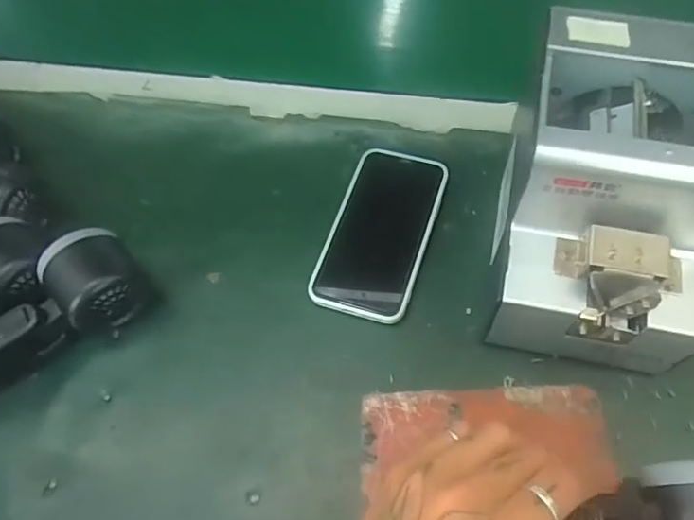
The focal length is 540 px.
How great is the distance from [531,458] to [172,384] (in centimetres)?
24.7

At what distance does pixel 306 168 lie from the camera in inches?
18.55

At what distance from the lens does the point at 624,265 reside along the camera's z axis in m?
0.293

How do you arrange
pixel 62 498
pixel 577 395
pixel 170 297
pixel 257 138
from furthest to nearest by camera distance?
pixel 257 138
pixel 170 297
pixel 62 498
pixel 577 395

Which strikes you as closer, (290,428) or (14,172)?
(290,428)

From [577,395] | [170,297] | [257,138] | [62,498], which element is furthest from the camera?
[257,138]

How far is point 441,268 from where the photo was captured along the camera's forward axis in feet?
1.363

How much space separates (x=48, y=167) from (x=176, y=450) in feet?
0.879

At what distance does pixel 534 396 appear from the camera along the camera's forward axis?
12.81 inches

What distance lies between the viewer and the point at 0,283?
0.384 m

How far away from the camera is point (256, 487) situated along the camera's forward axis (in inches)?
13.99

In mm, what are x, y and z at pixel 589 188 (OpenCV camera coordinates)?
(133, -39, 290)

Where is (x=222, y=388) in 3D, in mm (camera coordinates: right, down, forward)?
(-85, 89, 385)

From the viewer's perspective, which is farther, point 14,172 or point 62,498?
point 14,172

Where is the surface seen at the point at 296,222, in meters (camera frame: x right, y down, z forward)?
(-0.040, -0.030, 0.447)

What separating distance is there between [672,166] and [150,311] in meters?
0.360

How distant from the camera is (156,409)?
381 mm

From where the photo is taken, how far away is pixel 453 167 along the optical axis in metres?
0.454

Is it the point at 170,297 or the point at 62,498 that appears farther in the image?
the point at 170,297

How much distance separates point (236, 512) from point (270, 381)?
0.084m

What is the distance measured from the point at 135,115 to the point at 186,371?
0.246m

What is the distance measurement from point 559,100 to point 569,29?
0.148 ft

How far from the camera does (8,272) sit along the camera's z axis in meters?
0.390
